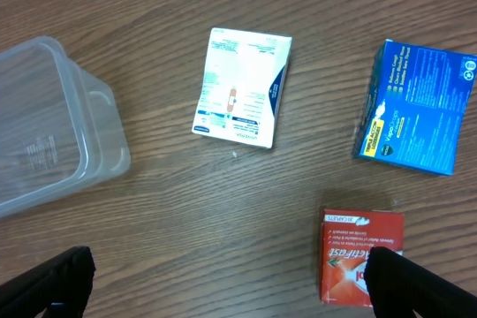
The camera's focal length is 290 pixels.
To slide the container at 36,146 to the horizontal centre of the photo, which way should it move, right or left?
A. right
B. left
A
Nudging the blue box at 423,79 so it sits nearer the image's vertical centre line means moving it which way, right or left?
A. right
B. left
B
